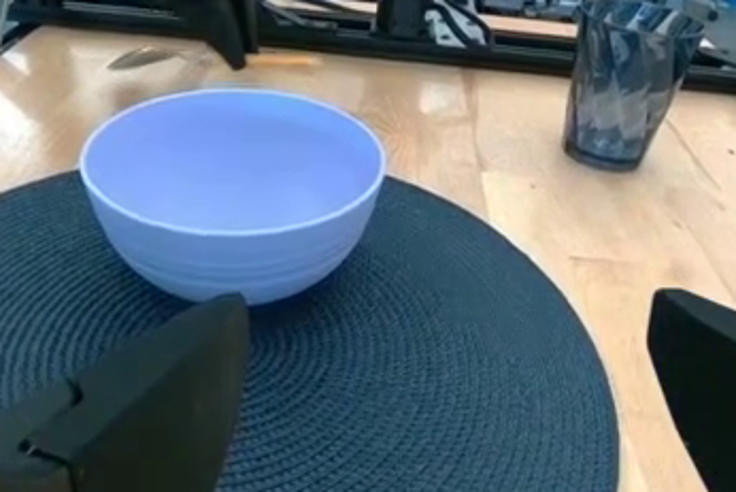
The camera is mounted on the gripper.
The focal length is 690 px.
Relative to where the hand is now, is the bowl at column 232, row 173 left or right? Left
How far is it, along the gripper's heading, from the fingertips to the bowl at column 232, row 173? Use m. 0.292 m
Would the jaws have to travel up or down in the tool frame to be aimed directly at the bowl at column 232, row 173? Down
